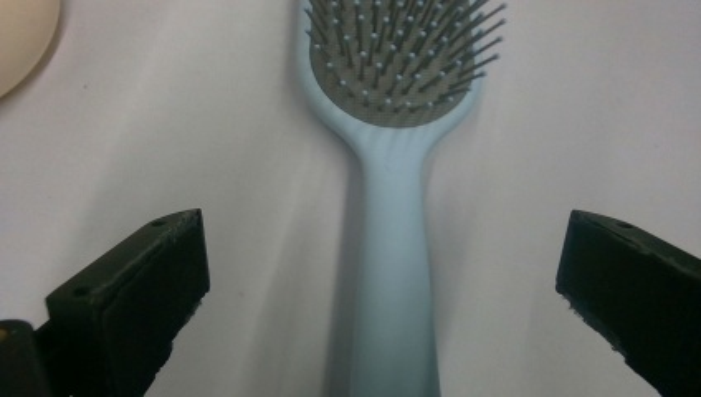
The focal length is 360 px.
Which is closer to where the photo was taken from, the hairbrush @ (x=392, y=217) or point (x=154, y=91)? It's the hairbrush @ (x=392, y=217).
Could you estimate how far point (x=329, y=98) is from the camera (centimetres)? Maybe 12.9 centimetres.
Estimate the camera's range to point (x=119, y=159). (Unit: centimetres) Its depth is about 13.6 centimetres.
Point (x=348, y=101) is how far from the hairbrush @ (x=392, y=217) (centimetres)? Around 4.4 centimetres, point to point.
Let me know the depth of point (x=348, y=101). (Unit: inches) About 5.0 inches from the camera.
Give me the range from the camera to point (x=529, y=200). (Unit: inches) Close to 5.6 inches.
